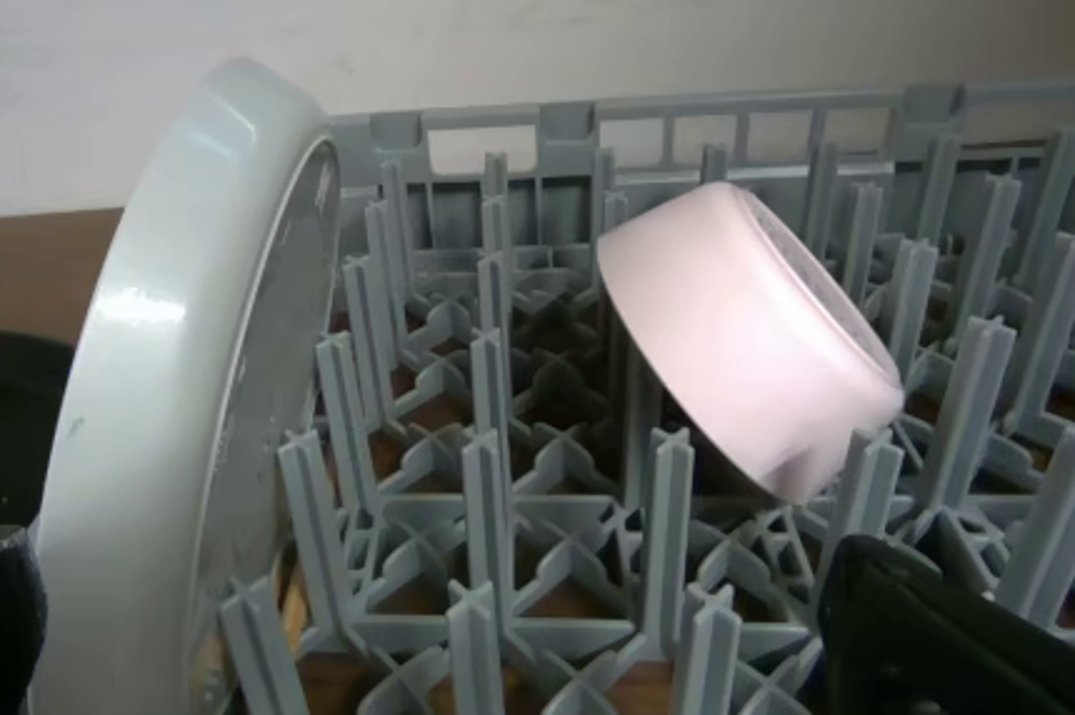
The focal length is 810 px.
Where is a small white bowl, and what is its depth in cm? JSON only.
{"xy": [763, 351], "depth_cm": 25.5}
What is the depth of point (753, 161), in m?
0.479
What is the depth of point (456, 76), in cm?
60.0
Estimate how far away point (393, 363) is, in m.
0.404
